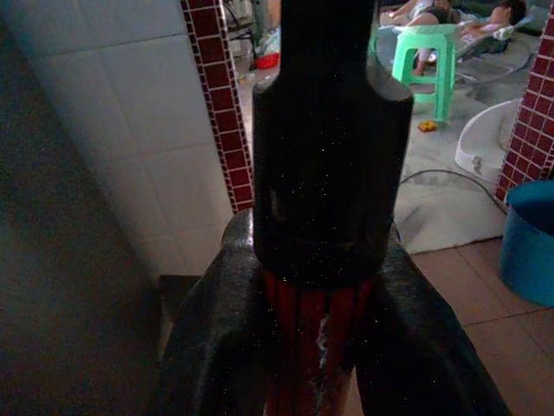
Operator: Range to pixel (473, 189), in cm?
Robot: I'd say 134.5 cm.
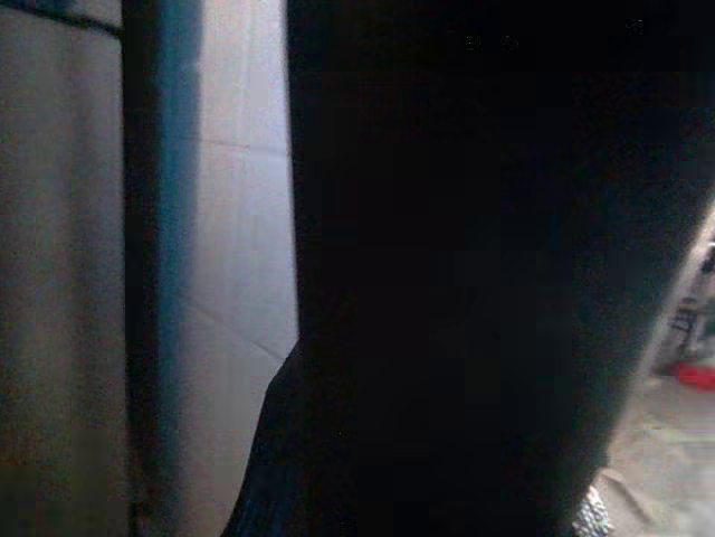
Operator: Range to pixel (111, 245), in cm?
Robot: I'd say 54.1 cm.
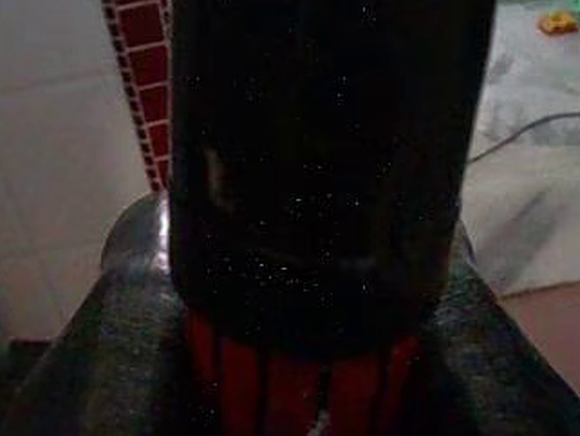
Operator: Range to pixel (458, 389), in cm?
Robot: I'd say 6.4 cm.
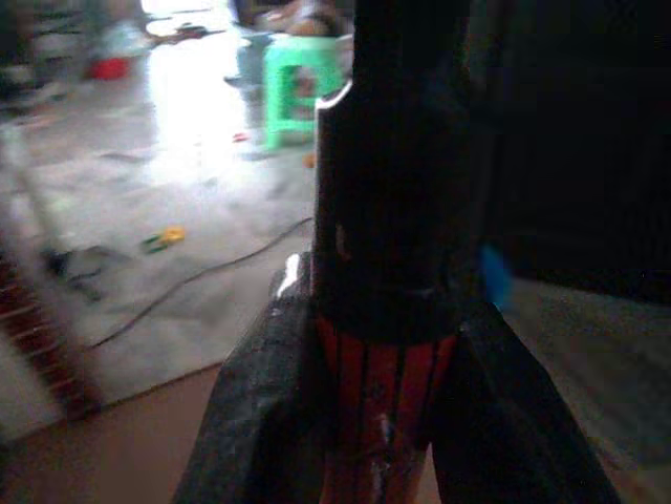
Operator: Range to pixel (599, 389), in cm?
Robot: I'd say 95.7 cm.
